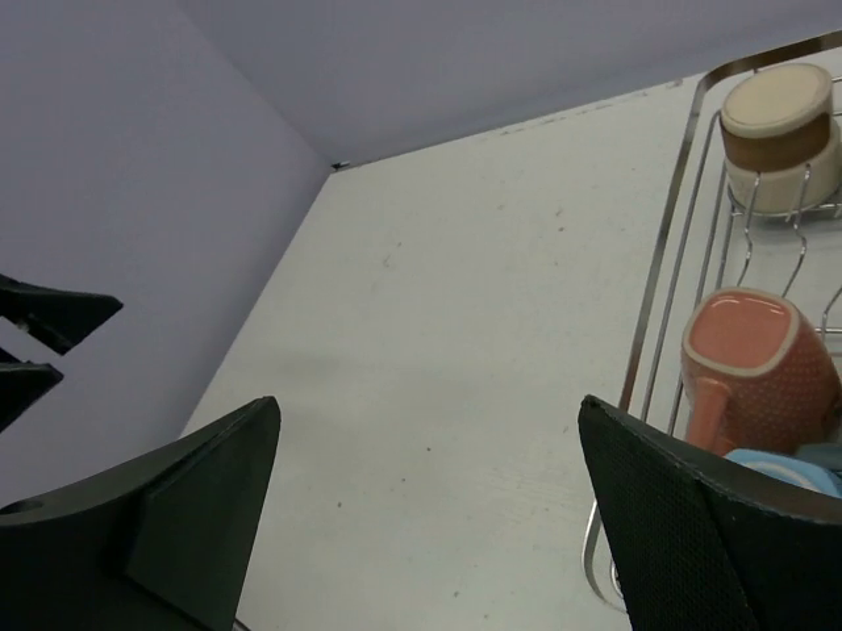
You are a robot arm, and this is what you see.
the dish rack near (726, 243) horizontal side vs hand - Right
the light blue cup near (808, 472) fingertip range - 0.194 meters
TCP approach offset of the dish rack near (726, 243) - 0.247 meters
